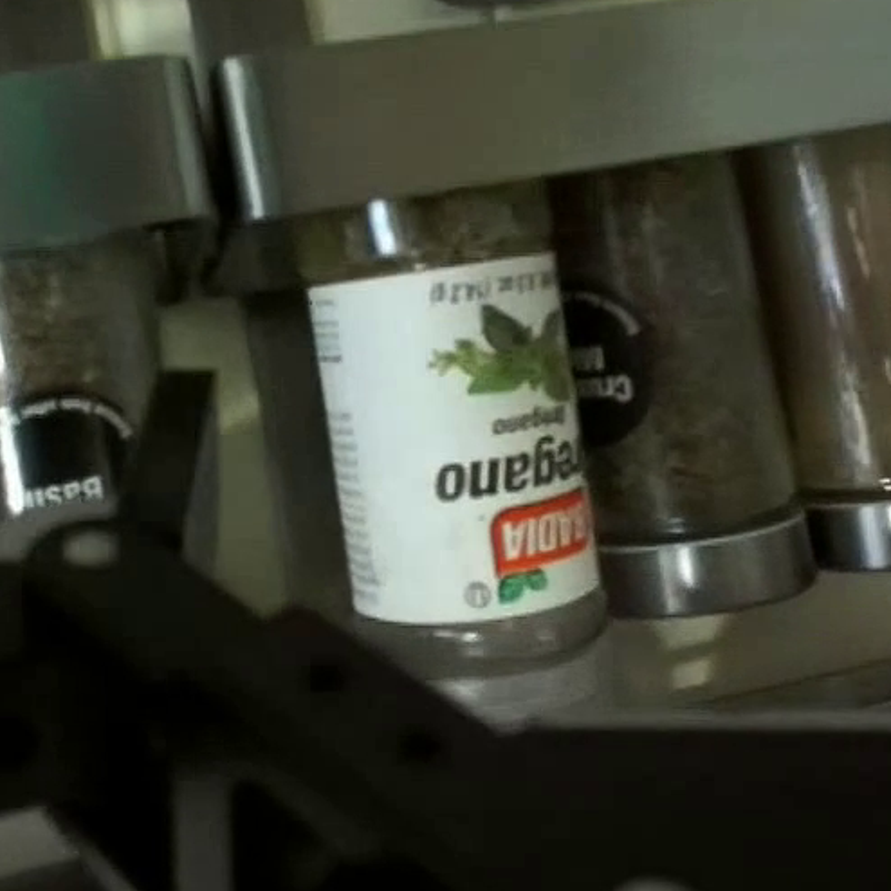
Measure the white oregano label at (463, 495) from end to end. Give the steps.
Real size ≈ 5.6 cm
Endpoints: (431, 271), (482, 619)
Size in the image = √((482 - 431)² + (619 - 271)²) = 352 px
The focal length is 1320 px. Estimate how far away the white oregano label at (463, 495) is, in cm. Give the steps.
Depth = focal length · real size / size in the image = 1320 · 5.6 / 352 = 21.0 cm
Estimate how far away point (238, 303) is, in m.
0.272
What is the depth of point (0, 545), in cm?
21.0
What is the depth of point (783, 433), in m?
0.247
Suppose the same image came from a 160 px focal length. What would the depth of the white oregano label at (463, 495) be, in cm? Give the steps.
Depth = focal length · real size / size in the image = 160 · 5.6 / 352 = 2.5 cm
